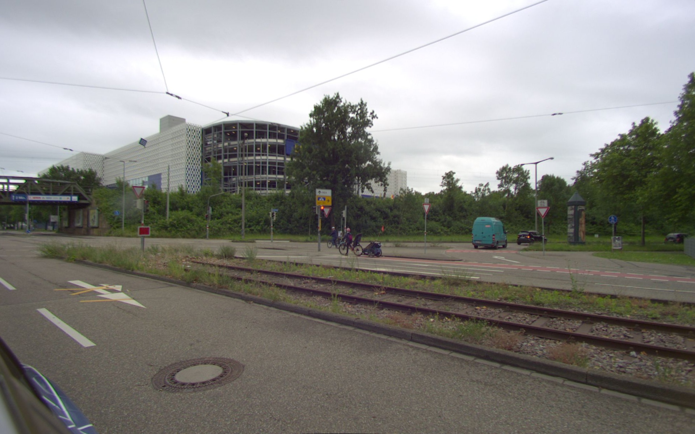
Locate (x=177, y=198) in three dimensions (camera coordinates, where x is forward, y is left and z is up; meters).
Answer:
(56.93, 26.03, 2.73)

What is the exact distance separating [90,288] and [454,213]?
62845 millimetres

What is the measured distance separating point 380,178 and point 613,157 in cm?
2894

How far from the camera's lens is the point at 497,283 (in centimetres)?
1042

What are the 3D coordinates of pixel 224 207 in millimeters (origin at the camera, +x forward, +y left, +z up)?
(56105, 18299, 1267)

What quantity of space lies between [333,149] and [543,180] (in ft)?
123

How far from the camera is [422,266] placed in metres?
15.7

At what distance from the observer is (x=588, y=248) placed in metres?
32.8

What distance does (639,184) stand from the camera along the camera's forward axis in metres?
36.1

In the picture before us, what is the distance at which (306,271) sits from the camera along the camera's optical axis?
1259cm

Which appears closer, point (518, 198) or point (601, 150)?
point (601, 150)

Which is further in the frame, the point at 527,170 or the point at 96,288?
the point at 527,170

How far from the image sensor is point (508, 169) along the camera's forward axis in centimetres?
6849

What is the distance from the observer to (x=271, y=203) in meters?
61.7

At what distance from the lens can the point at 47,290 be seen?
8.34 metres

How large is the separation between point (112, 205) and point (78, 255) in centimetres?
4576

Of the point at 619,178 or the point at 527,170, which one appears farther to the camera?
the point at 527,170

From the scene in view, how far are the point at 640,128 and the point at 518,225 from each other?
3310 centimetres

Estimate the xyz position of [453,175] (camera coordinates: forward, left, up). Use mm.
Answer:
(63487, -19590, 6911)

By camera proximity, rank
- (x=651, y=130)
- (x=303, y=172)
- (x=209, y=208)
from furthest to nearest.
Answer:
1. (x=209, y=208)
2. (x=303, y=172)
3. (x=651, y=130)

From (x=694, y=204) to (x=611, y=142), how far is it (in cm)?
1222

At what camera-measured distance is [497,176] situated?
70.4 metres

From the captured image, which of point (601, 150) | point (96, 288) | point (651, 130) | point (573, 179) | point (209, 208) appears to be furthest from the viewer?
point (573, 179)
